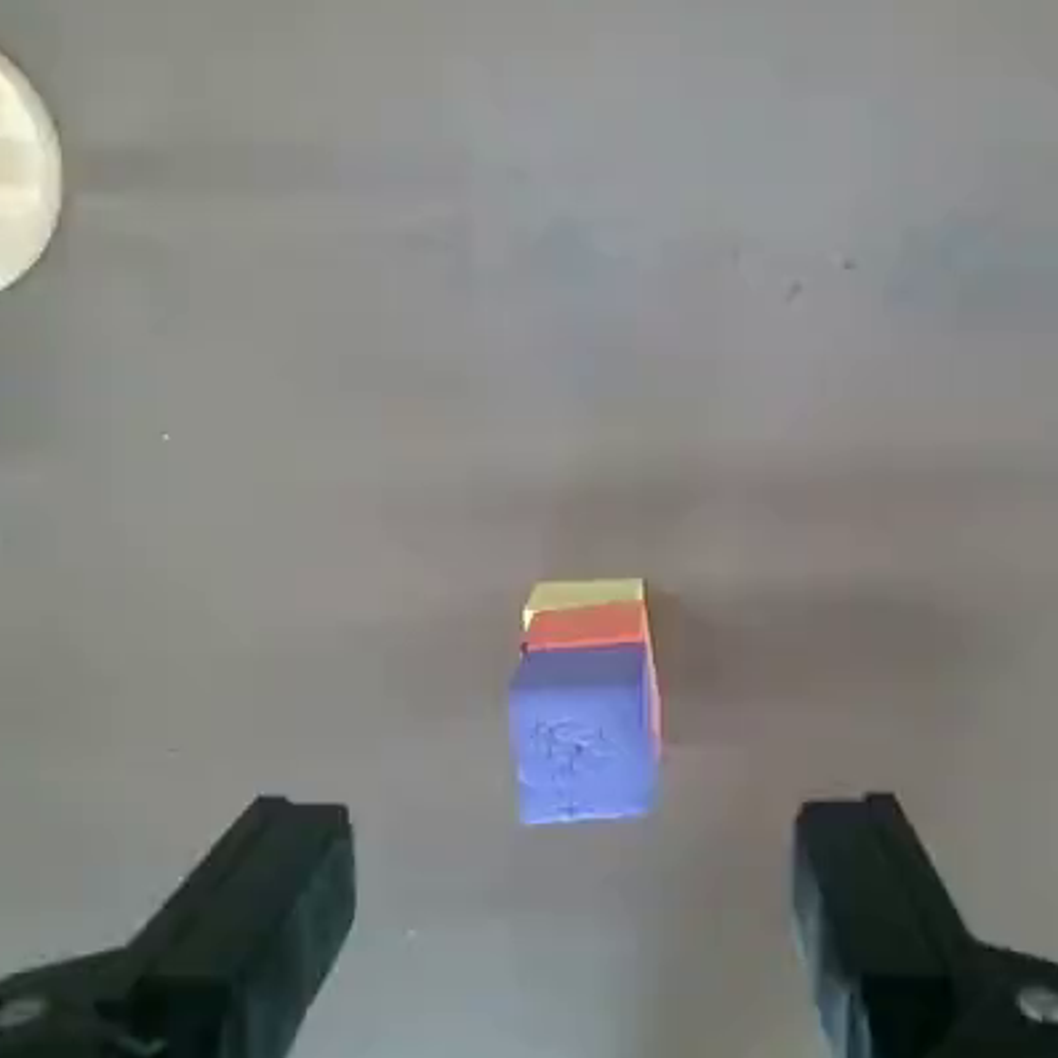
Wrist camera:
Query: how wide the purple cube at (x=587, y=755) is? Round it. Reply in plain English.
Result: It measures about 6 cm.
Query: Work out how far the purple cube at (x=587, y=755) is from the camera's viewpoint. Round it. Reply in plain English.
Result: Somewhere near 42 cm.
